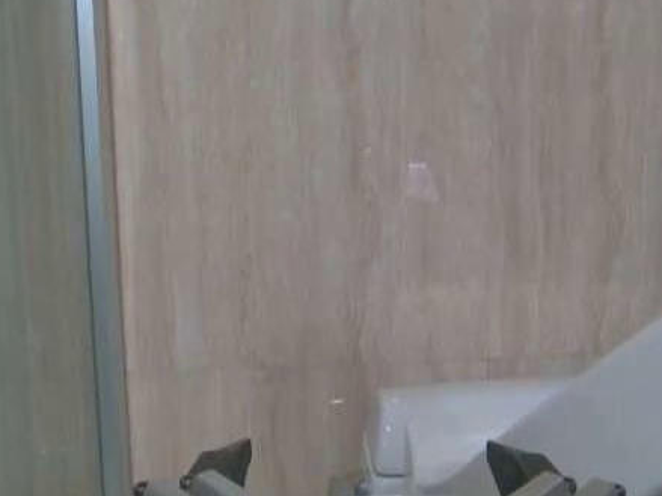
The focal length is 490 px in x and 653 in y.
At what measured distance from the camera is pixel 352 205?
780 millimetres

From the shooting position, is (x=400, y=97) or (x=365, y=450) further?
(x=400, y=97)

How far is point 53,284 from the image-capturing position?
71.5 centimetres

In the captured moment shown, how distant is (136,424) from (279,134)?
410mm

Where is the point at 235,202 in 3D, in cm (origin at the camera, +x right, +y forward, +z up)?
(-14.7, 77.8, 5.1)

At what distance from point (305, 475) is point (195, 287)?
286 millimetres

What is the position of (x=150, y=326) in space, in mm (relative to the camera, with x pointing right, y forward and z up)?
(-283, 777, -93)

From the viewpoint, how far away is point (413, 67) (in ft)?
2.554

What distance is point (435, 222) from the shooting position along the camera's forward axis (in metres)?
0.784

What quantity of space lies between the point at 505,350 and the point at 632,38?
428 millimetres

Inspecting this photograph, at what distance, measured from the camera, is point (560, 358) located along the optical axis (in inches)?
31.38

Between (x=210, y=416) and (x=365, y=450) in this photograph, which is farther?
(x=210, y=416)

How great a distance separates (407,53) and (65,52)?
49.8 cm

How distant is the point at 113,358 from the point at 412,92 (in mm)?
551

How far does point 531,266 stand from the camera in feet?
2.597

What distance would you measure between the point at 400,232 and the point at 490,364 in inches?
8.80

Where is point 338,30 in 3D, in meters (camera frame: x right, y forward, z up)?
(0.012, 0.779, 0.250)

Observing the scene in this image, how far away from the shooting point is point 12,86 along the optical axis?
0.707m

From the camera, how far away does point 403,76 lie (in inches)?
30.64

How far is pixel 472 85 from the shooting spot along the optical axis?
30.72 inches
